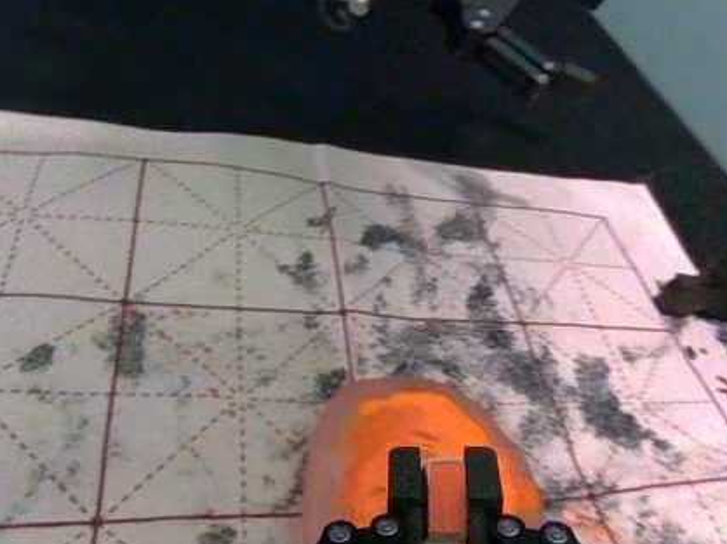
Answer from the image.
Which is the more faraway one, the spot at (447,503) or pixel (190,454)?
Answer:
Pixel (190,454).
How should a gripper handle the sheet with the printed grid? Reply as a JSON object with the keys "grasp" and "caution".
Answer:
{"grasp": "pinch a free edge or corner and lift slowly", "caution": "the sheet looks thin, so avoid pulling hard, which could crease or tear it"}
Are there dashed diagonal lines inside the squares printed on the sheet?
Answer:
Yes, dashed diagonal lines cross inside the squares.
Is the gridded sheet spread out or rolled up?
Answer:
The gridded sheet is spread out over the dark surface.
